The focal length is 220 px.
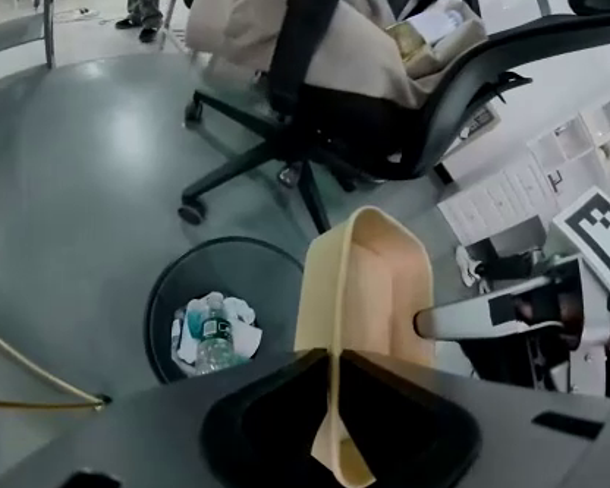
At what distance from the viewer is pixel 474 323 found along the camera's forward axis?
0.11 m

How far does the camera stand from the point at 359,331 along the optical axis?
148mm

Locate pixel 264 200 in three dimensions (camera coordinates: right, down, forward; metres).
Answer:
(-0.126, -0.137, 0.682)

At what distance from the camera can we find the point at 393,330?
0.534ft

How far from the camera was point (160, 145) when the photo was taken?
1.849ft

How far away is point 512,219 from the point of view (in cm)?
111.5

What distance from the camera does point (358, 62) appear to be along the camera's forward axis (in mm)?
232

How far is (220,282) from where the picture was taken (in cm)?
50.3

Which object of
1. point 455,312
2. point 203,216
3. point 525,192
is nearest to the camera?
point 455,312

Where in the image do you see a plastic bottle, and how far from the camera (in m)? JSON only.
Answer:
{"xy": [210, 342], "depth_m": 0.335}

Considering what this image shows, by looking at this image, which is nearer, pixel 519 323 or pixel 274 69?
pixel 519 323

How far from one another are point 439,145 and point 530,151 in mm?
1395

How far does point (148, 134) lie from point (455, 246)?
1.79 m

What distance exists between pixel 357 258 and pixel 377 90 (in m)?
0.25

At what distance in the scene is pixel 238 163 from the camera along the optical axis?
1.693ft

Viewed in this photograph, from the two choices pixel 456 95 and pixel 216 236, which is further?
pixel 216 236

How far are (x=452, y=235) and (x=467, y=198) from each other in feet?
0.97

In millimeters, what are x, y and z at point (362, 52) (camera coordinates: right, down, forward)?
(67, -246, 223)
